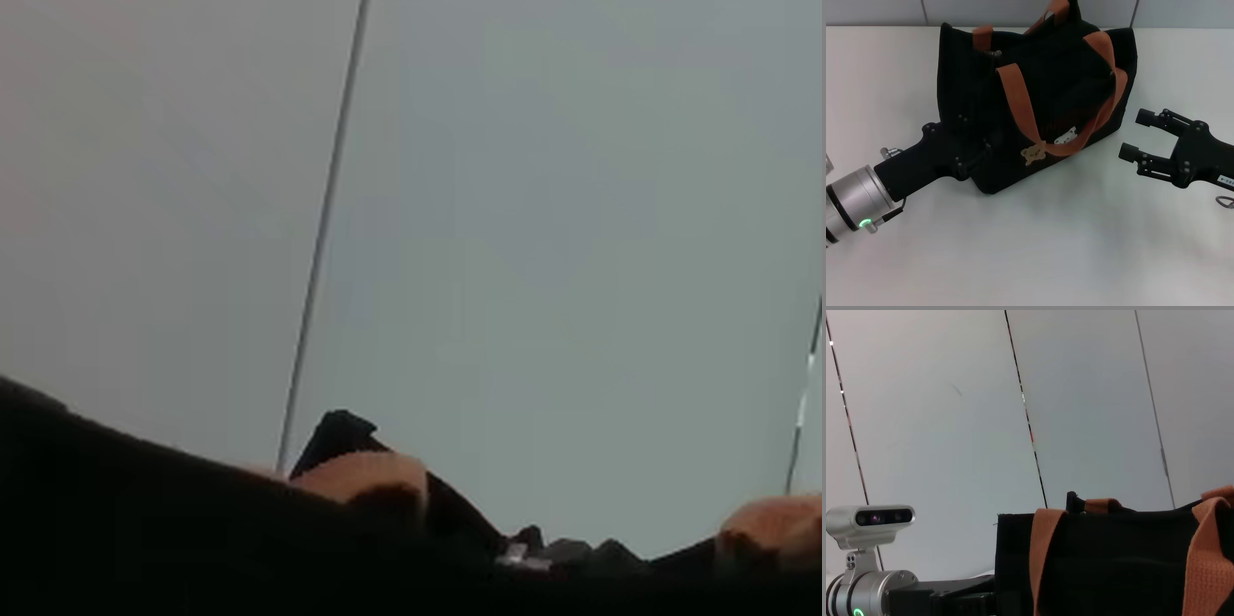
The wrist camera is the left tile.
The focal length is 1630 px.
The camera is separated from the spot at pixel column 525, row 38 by 0.678 m.
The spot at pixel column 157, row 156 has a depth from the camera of 0.537 m.
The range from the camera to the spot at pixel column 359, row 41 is 0.603 m.
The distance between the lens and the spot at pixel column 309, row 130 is 0.588 m.
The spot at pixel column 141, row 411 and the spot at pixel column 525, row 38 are 0.239 m apart.
